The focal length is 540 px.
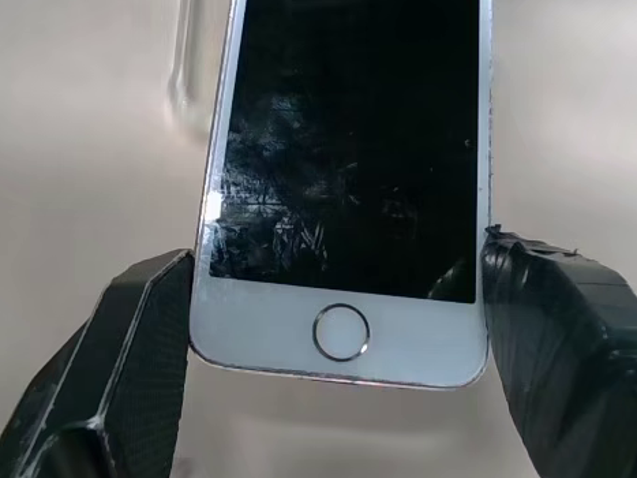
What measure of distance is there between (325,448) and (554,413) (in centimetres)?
6.0

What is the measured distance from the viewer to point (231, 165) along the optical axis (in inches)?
3.93

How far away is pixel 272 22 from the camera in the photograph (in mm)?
105

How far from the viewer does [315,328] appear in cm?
9.5

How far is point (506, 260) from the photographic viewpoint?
0.307ft

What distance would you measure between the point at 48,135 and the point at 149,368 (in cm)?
9.3

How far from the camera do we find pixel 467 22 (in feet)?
0.362

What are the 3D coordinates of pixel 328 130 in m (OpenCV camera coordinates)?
(0.002, -0.021, 0.103)

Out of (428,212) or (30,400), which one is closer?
(30,400)

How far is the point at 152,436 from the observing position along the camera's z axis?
2.84 inches

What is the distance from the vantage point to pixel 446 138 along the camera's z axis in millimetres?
105

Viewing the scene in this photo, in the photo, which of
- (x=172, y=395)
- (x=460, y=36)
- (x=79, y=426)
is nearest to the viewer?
(x=79, y=426)

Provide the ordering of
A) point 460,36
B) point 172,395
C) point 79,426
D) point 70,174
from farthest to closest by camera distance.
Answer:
point 70,174, point 460,36, point 172,395, point 79,426

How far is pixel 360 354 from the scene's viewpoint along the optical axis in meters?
0.096

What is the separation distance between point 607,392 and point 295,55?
0.077m

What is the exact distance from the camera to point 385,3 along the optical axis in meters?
0.109

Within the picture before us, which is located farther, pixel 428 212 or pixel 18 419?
pixel 428 212

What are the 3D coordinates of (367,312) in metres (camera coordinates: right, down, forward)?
(0.009, 0.013, 0.097)

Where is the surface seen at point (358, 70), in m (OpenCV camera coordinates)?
(0.008, -0.033, 0.105)

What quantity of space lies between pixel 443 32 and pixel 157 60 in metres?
0.082

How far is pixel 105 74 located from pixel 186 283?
84 mm

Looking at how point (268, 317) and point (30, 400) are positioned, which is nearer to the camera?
point (30, 400)

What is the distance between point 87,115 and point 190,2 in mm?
47
